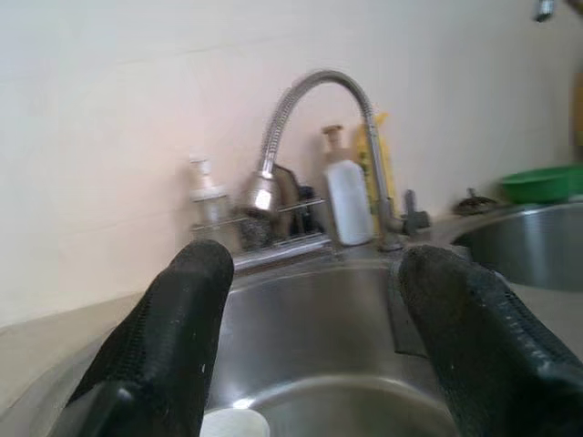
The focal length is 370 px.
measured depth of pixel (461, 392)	7.3 centimeters
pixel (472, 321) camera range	7.0 centimeters
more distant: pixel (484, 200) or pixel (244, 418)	pixel (484, 200)
